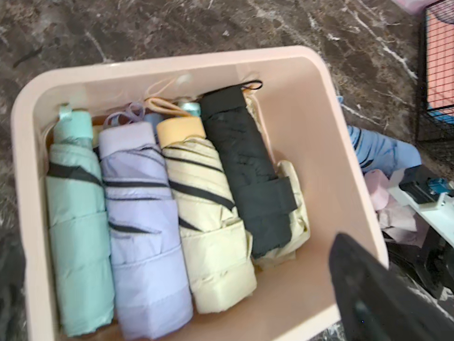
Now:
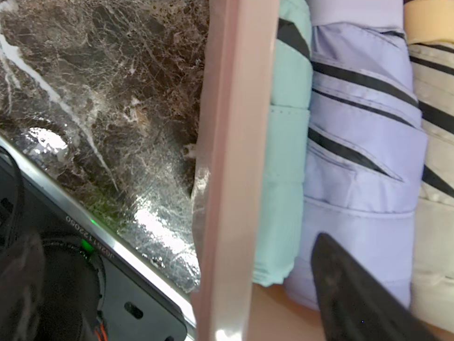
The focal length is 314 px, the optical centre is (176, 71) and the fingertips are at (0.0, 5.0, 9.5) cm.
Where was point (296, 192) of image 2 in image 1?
[101, 265]
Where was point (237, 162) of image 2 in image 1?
[31, 273]
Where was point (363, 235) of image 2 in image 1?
[146, 274]
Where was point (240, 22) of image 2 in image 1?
[17, 195]
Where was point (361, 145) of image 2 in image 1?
[132, 221]
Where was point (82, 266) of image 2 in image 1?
out of view
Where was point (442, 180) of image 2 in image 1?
[187, 222]
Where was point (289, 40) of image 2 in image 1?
[79, 177]
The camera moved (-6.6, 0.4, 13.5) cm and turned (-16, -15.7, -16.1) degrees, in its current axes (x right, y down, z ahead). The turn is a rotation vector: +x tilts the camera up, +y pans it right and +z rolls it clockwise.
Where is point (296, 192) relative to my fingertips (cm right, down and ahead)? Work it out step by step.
In image 1: (101, 265)
Lens distortion: small
Without the rotation = (101, 265) rotated by (16, 15.7, 16.1) degrees = (159, 142)
Disparity in x = 159 − 296 = -137 px
Pixels from centre = 159 − 176 = -17 px
Depth = (focal length × move right − pixels from centre × move ahead) ÷ disparity = (314 × (-6.6) − (-17) × 13.5) ÷ (-137) = (-2072.4 − (-229.5)) ÷ (-137) = -1842.9 ÷ (-137) = 13.5 cm
Right of the camera ≈ 5.2 cm
Down from the camera ≈ 4.8 cm
Offset = (right, down, depth) − fingertips = (5.2, 4.8, 13.5) − (0.0, 5.0, 9.5) = (5.2, -0.2, 4.0) cm
Would closing now pinch that exact spot? no
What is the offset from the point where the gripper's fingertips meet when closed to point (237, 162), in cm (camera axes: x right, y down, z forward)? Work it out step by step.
In image 1: (31, 273)
Lens distortion: small
Without the rotation = (31, 273) rotated by (16, 15.7, 16.1) degrees = (106, 128)
Disparity in x = 106 − 237 = -131 px
Pixels from centre = 106 − 176 = -70 px
Depth = (focal length × move right − pixels from centre × move ahead) ÷ disparity = (314 × (-6.6) − (-70) × 13.5) ÷ (-131) = (-2072.4 − (-945)) ÷ (-131) = -1127.4 ÷ (-131) = 8.6 cm
Right of the camera ≈ 1.7 cm
Down from the camera ≈ 2.3 cm
Offset = (right, down, depth) − fingertips = (1.7, 2.3, 8.6) − (0.0, 5.0, 9.5) = (1.7, -2.7, -0.9) cm
Would closing now pinch that exact spot? no
